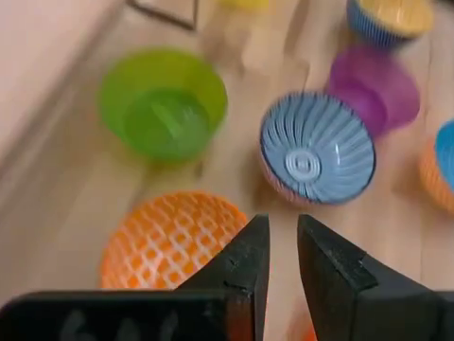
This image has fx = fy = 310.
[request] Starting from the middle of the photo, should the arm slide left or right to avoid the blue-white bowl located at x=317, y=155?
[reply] left
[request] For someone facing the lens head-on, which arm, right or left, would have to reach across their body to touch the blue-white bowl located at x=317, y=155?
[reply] right
